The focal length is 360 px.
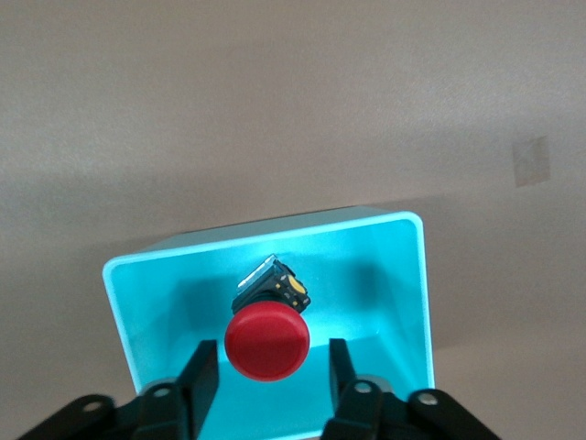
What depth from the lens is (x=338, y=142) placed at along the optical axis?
0.715ft

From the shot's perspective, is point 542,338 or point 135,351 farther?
point 542,338

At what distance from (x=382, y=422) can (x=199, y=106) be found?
0.184m

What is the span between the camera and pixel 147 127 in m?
0.209

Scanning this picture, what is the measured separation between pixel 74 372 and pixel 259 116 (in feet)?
0.685

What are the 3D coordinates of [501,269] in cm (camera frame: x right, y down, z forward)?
(14.1, 3.2, 24.2)

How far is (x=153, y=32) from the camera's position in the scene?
0.199 metres

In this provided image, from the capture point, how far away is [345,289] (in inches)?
9.24

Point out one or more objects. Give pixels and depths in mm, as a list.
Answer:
- cyan box [402, 294]: 191 mm
- red button [266, 345]: 156 mm

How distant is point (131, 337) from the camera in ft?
0.525

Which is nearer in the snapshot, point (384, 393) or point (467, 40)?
point (384, 393)

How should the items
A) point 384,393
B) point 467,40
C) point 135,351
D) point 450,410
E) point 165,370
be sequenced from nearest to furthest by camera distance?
point 450,410, point 384,393, point 135,351, point 165,370, point 467,40

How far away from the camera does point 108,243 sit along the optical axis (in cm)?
22.1

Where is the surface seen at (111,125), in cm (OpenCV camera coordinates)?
(-10.9, -5.8, 20.7)

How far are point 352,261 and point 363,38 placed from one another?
0.136 metres

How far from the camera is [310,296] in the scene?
234 mm

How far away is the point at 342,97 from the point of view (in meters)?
0.213

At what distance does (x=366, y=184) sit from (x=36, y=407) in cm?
26.7
